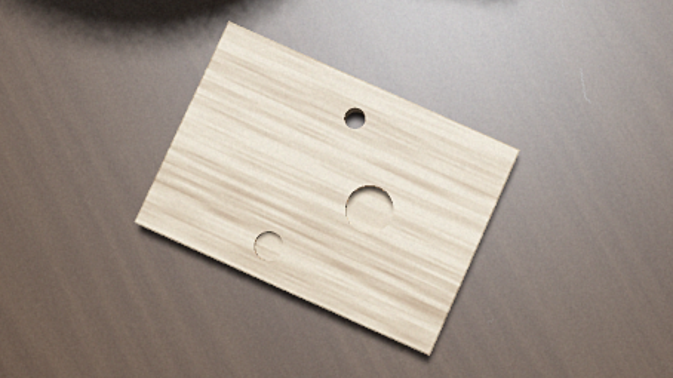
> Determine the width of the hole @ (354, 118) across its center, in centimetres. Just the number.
0.7
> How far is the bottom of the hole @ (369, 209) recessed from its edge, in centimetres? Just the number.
0.7
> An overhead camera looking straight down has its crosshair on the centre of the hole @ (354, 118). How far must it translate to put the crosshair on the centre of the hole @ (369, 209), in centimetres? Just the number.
3.1
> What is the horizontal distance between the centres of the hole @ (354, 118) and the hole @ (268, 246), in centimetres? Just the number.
5.2
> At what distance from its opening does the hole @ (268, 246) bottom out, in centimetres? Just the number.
0.4
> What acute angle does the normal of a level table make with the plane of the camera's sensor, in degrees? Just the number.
85
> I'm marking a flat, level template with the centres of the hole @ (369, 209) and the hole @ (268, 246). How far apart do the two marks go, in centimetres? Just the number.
3.6
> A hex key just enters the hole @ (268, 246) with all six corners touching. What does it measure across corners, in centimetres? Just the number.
1.0
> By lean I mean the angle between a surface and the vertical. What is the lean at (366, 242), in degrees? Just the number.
90
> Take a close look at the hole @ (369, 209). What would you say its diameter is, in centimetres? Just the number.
1.6
